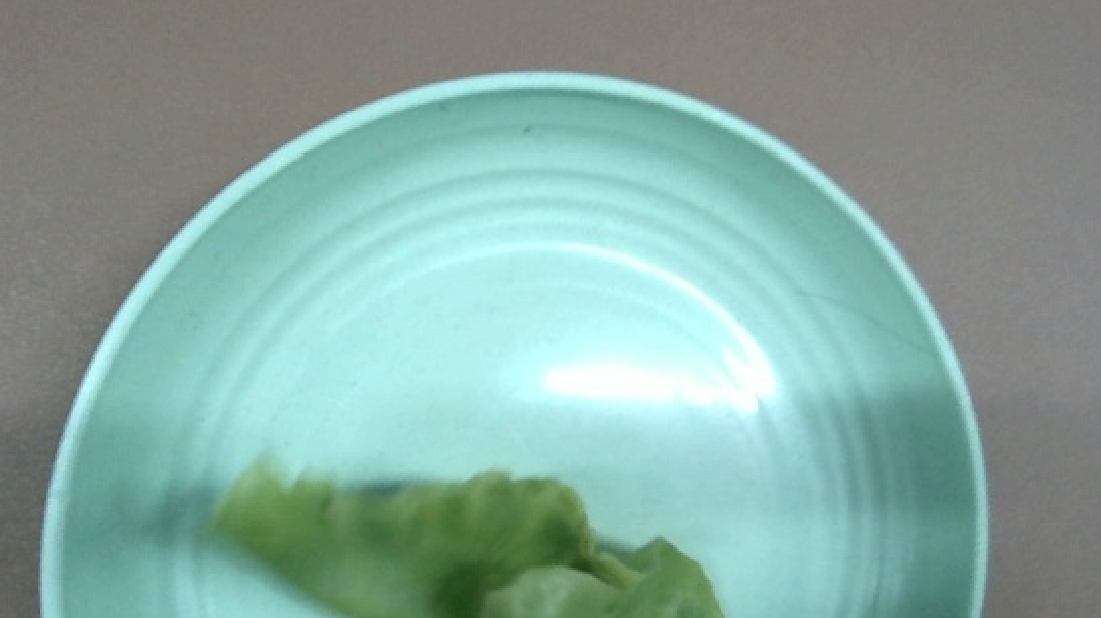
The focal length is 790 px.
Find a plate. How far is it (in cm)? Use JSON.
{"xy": [544, 231], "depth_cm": 17.3}
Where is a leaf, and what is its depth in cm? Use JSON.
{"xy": [439, 552], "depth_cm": 15.0}
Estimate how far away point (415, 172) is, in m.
0.16
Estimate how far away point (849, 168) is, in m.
0.20
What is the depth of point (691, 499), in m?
0.18
